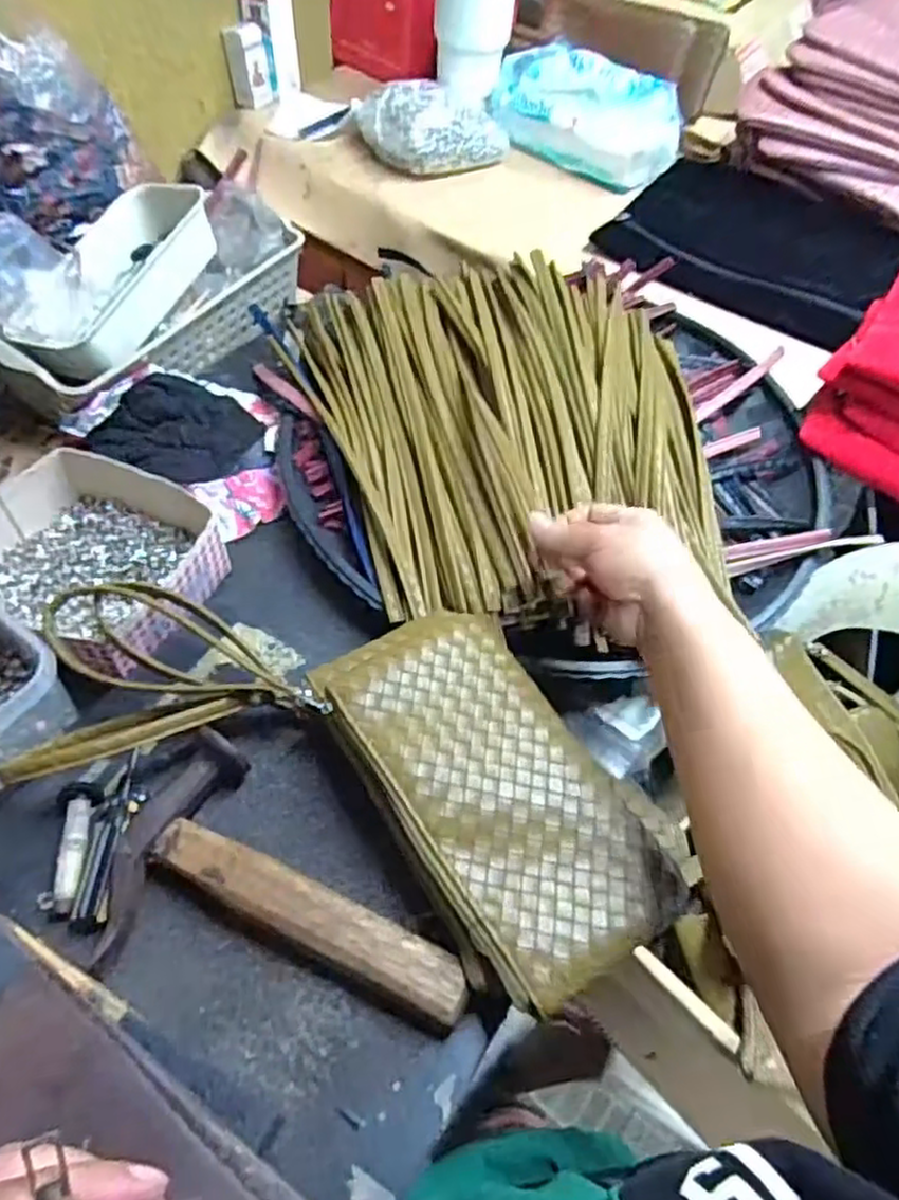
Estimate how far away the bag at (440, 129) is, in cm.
89.9
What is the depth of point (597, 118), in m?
0.86
